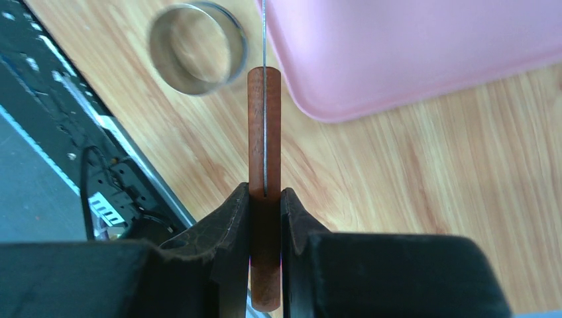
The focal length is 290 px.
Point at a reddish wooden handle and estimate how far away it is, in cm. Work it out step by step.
Location: (264, 205)
Opposite edges: (249, 189), (280, 189)
Span in the image = 280 − 249 = 31 px
Physical span ≈ 1.3 cm
Depth = focal length × physical span ÷ span in the image = 290 × 1.3 ÷ 31 = 12.2 cm
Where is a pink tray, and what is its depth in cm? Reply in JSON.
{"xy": [375, 54], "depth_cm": 21.8}
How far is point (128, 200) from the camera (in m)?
0.351
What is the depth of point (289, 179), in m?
0.295
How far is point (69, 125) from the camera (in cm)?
31.8
